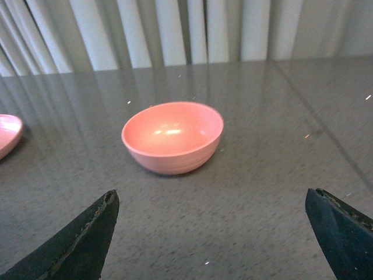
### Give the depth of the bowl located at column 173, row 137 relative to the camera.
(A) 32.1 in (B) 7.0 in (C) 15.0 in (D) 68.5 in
(C) 15.0 in

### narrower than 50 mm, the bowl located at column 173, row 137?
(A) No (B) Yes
(A) No

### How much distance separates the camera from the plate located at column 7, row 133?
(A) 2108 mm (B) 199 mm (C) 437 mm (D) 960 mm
(C) 437 mm

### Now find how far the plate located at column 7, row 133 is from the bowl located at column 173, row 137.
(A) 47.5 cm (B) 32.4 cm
(B) 32.4 cm

